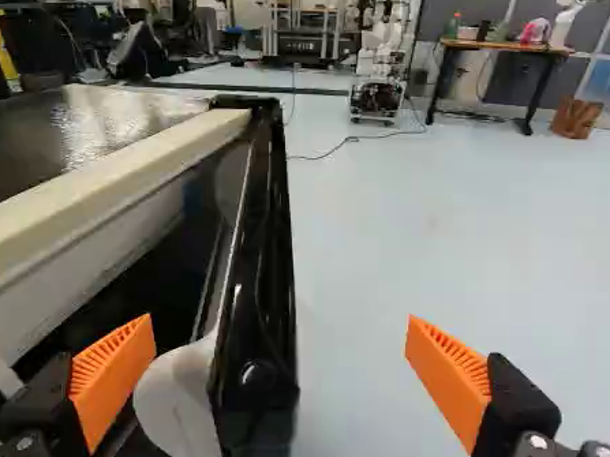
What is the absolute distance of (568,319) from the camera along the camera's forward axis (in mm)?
1324

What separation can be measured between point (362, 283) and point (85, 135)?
3.959 ft

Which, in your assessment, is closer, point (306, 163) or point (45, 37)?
point (306, 163)

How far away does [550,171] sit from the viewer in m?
2.611

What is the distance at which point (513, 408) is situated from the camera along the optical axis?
0.358 ft

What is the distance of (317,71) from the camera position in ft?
19.017

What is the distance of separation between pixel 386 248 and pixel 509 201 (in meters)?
1.072

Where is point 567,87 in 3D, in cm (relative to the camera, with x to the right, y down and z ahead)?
(259.9, -139.1, 347.6)

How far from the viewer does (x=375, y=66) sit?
3.196m

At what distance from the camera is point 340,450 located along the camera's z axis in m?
0.815

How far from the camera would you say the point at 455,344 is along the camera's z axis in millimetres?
153

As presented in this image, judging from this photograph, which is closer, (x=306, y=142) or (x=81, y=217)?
(x=81, y=217)

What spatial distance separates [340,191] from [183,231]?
1.687m

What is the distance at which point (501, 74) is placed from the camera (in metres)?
3.578

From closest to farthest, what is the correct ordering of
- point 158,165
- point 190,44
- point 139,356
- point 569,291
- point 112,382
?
point 112,382, point 139,356, point 158,165, point 569,291, point 190,44

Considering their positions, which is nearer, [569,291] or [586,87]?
[569,291]

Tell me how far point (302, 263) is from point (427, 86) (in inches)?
126.56

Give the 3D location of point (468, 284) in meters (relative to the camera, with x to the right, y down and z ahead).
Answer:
(0.713, 0.248, 1.462)

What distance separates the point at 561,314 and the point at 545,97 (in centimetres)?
312.0

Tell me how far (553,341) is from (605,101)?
135.85 inches

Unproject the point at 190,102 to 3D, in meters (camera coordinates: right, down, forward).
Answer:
(-0.175, -0.190, 0.497)

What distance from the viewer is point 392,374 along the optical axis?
1033 millimetres

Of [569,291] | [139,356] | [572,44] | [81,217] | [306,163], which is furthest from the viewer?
[572,44]
